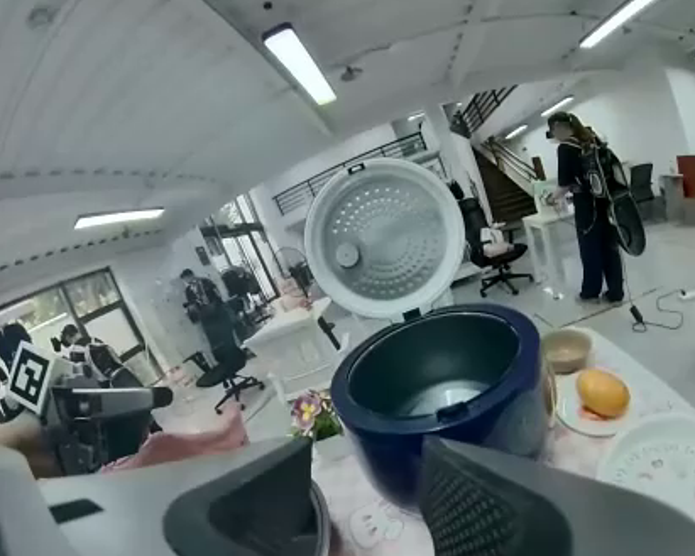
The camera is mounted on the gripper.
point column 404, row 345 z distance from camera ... 40 centimeters
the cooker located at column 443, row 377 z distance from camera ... 39 centimeters
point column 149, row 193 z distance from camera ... 282 centimeters
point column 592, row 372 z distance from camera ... 28 centimeters
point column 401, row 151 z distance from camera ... 376 centimeters
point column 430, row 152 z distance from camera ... 340 centimeters
